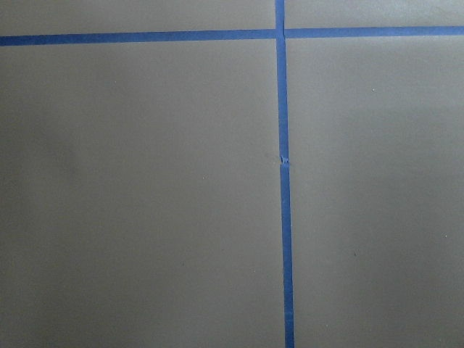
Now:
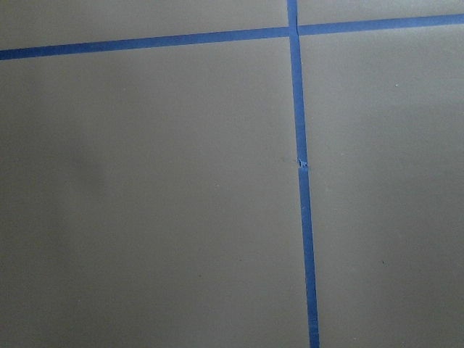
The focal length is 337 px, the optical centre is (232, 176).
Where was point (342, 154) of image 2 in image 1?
[321, 152]
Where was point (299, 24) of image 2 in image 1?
[286, 27]
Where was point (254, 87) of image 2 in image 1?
[241, 85]
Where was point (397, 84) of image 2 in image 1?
[374, 89]
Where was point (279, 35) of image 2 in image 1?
[267, 36]
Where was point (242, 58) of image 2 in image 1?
[231, 57]
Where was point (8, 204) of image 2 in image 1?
out of view
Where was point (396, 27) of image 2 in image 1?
[375, 35]
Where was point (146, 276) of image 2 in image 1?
[131, 263]
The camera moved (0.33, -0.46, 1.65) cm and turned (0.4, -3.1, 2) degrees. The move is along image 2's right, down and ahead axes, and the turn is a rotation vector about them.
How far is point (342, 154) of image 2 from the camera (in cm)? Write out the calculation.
Same point in image 1: (321, 152)
Lens distortion: small
Corrected for the turn = (321, 152) rotated by (-0.4, 3.1, -2) degrees = (340, 151)
Shift in y = 151 - 154 = -3 px, too small to triangulate
Depth ≈ 33.9 cm
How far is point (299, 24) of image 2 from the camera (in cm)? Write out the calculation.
Same point in image 1: (286, 27)
Lens distortion: small
Corrected for the turn = (286, 27) rotated by (-0.4, 3.1, -2) degrees = (299, 26)
Shift in y = 26 - 24 = 2 px, too small to triangulate
Depth ≈ 33.5 cm
